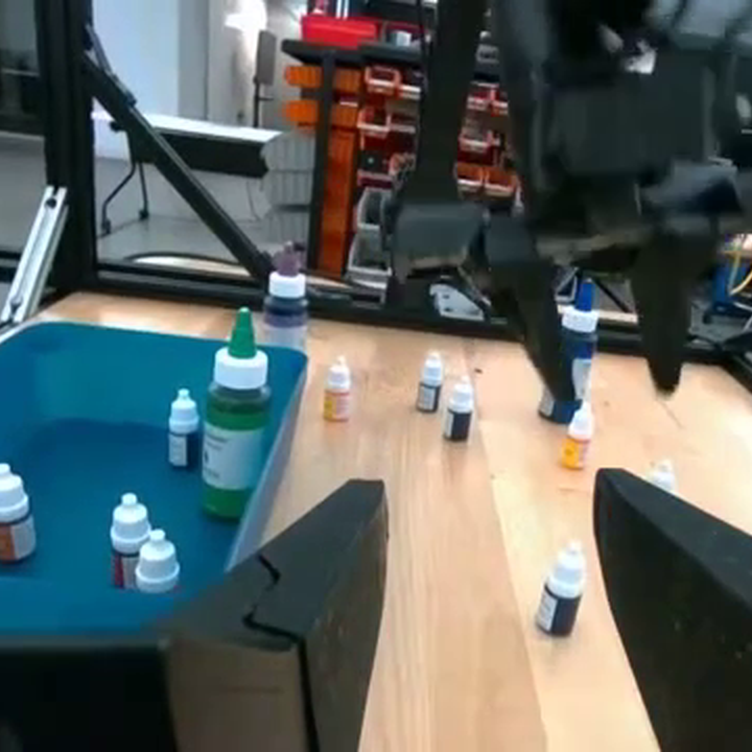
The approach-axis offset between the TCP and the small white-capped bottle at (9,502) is 0.176 m.
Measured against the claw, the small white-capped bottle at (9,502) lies left.
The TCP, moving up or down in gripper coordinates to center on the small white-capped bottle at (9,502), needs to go 0.107 m down.
